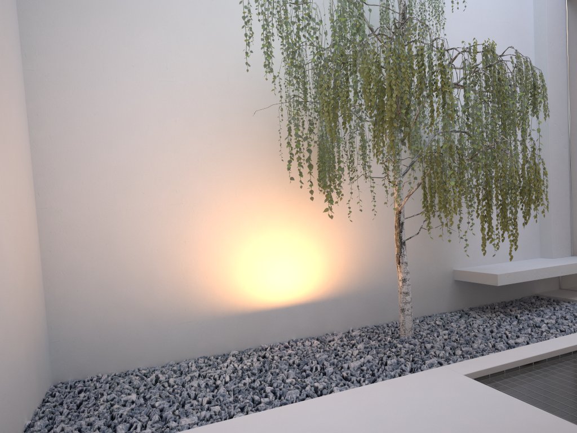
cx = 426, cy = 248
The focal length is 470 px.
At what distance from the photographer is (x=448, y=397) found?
239cm

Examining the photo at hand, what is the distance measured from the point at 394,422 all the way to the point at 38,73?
3.17m

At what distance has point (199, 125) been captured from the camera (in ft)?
11.5

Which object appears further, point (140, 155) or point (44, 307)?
point (140, 155)

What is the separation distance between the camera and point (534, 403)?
7.76 ft

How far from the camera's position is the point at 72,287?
10.4ft

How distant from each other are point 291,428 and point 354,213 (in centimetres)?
230

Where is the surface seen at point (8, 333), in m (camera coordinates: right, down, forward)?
(-1.97, 0.41, 2.26)

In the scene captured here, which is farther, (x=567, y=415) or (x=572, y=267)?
(x=572, y=267)

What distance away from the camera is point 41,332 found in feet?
9.61

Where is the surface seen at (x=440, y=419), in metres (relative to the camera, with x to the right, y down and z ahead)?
(0.10, 0.77, 2.14)

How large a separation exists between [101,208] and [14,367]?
1254mm

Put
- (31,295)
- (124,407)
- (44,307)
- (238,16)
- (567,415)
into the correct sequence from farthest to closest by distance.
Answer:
(238,16)
(44,307)
(31,295)
(124,407)
(567,415)

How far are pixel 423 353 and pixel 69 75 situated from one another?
302cm

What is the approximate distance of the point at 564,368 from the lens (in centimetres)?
286

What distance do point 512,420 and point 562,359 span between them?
108 centimetres

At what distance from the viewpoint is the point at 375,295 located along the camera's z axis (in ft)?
14.0

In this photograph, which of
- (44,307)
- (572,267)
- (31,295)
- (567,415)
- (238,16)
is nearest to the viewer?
(567,415)

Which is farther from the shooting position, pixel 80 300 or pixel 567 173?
pixel 567 173

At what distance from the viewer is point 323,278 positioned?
13.2 feet

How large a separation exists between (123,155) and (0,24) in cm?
94

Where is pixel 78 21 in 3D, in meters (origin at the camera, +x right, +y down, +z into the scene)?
(-2.30, -1.50, 3.13)

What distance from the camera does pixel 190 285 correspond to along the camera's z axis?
11.5 ft
